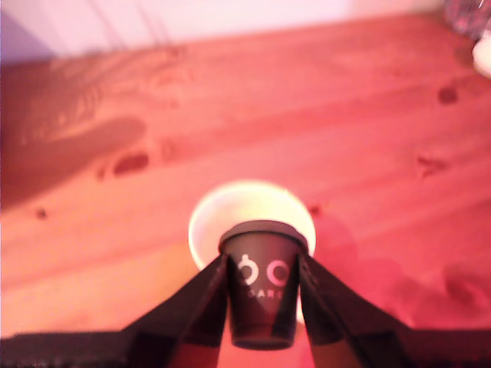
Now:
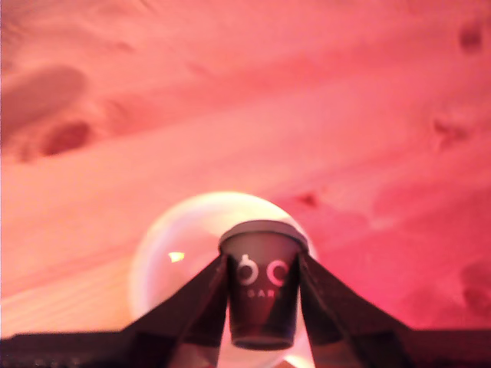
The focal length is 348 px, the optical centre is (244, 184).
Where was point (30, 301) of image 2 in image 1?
[96, 277]
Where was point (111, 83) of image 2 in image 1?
[164, 127]
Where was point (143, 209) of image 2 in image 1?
[184, 214]
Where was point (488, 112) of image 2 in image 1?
[464, 149]
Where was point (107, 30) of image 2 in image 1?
[162, 91]
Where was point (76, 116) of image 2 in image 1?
[137, 149]
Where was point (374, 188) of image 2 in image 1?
[368, 204]
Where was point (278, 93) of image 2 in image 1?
[290, 134]
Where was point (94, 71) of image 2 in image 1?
[151, 119]
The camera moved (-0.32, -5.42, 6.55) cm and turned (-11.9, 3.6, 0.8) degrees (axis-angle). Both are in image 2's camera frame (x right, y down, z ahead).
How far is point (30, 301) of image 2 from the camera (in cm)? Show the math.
Same point in image 1: (96, 277)
Lens distortion: small
With the camera's turn undone = (96, 277) rotated by (11.9, -3.6, -0.8) degrees = (76, 206)
Parallax in y = 206 - 301 = -95 px
Pixels from centre = 206 - 184 = 22 px
Depth = (focal length * move down - pixels from centre * move ahead) / parallax = (348 * (-5.42) - 22 * 6.55) / (-95) = (-1886.16 - 144.1) / (-95) = -2030.26 / (-95) = 21.4 cm
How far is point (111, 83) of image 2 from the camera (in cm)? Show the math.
Same point in image 1: (164, 127)
Lens distortion: small
With the camera's turn undone = (164, 127) rotated by (11.9, -3.6, -0.8) degrees = (134, 49)
Parallax in y = 49 - 83 = -34 px
Pixels from centre = 49 - 184 = -135 px
Depth = (focal length * move down - pixels from centre * move ahead) / parallax = (348 * (-5.42) - (-135) * 6.55) / (-34) = (-1886.16 - (-884.25)) / (-34) = -1001.91 / (-34) = 29.5 cm
